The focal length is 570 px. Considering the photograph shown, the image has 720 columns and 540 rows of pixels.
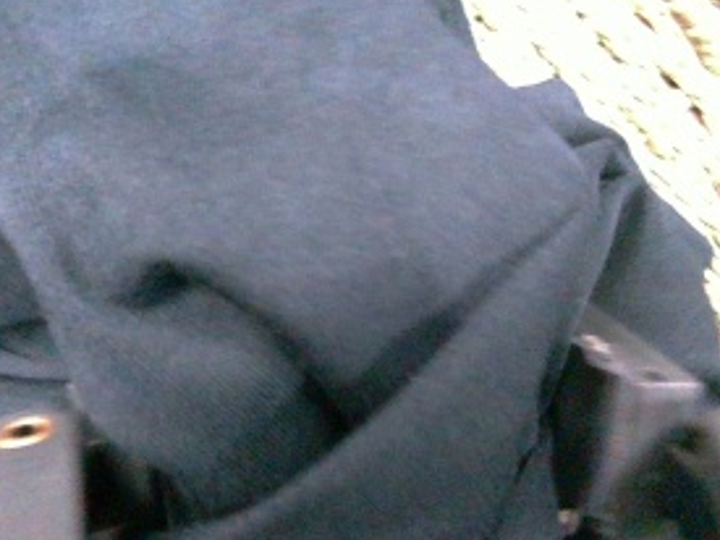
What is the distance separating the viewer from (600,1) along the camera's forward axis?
0.149m

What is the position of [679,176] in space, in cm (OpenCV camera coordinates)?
(7.8, -2.3, 14.7)

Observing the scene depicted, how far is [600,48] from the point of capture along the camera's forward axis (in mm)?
148

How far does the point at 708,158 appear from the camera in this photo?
148mm

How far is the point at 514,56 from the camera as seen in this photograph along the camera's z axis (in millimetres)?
146

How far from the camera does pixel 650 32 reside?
0.150 meters

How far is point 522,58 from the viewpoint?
0.480 feet

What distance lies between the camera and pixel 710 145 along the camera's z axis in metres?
0.148

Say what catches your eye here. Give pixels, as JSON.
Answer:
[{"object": "garment", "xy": [278, 231]}]

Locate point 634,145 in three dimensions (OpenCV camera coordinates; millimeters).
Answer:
(67, -30, 146)

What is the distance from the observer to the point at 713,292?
0.472 ft
